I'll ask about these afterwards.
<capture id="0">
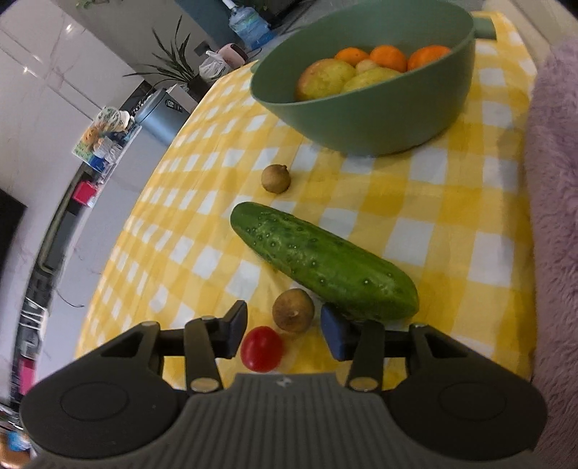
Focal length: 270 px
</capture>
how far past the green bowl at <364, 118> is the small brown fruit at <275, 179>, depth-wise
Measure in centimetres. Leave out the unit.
8.5
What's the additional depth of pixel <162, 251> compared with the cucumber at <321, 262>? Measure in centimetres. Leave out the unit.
17.0
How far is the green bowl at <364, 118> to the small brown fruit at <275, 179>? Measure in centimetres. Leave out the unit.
10.2
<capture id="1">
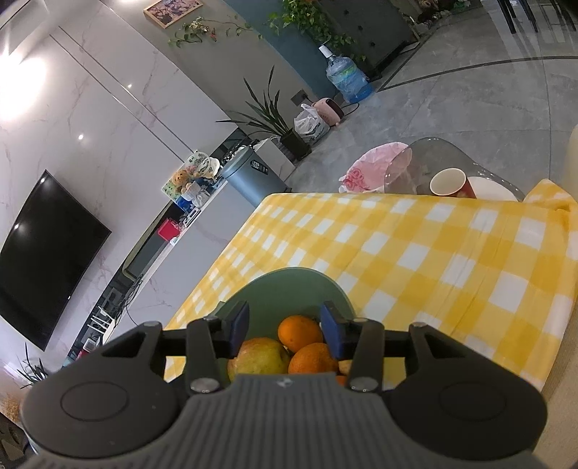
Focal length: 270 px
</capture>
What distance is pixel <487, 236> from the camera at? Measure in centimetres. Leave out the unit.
19.4
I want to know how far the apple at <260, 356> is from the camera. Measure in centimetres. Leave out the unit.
23.1
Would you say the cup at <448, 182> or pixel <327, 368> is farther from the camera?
cup at <448, 182>
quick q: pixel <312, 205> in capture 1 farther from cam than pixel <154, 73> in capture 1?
No.
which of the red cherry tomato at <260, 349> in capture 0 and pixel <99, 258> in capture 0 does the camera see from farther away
pixel <99, 258> in capture 0
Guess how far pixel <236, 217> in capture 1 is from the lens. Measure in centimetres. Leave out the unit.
175.6
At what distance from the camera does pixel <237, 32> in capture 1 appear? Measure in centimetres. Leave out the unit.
171.9
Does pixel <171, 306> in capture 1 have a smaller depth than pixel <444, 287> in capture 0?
No.
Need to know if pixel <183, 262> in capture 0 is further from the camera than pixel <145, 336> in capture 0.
Yes.
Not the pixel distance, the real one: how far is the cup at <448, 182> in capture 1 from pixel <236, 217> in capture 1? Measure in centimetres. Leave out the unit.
145.5
